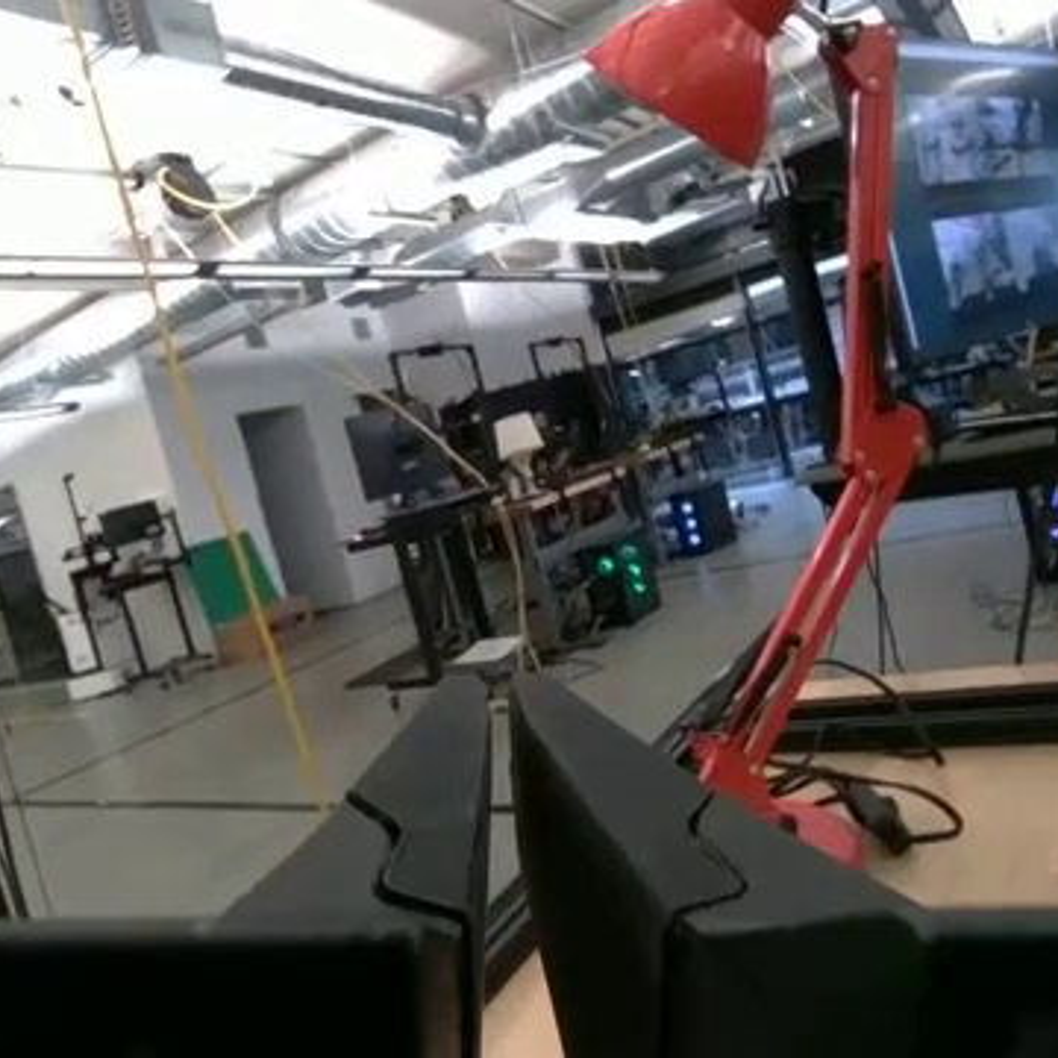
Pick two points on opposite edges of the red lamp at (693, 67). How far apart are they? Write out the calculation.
Real size: about 10.2 cm
Endpoints: (596, 48), (769, 83)
Size in pixels = sqrt((769 - 596)^2 + (83 - 48)^2) = 177 px
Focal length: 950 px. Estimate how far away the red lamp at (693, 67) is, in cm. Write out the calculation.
Depth = focal length * real size / size in pixels = 950 * 10.2 / 177 = 54.7 cm
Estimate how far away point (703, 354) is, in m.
5.45
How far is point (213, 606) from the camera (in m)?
6.27
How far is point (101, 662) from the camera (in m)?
6.09
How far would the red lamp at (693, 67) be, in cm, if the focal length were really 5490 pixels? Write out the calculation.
Depth = focal length * real size / size in pixels = 5490 * 10.2 / 177 = 316.4 cm
